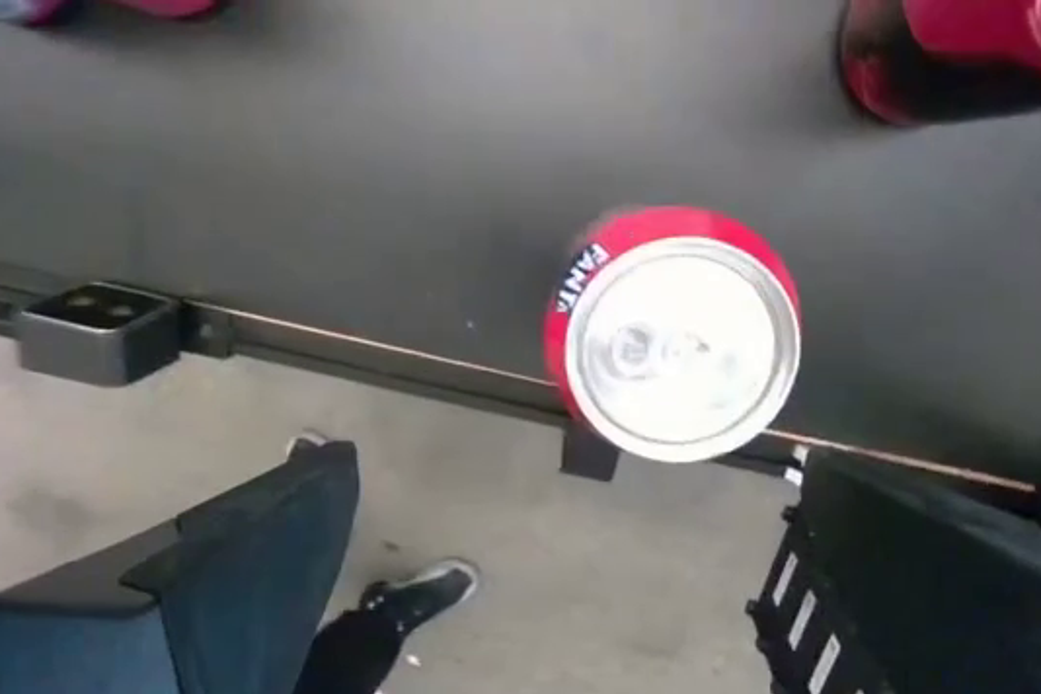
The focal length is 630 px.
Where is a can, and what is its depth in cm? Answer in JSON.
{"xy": [673, 328], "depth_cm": 15.3}
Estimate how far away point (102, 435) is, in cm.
100.2
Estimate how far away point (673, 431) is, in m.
0.16
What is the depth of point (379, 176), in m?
0.27
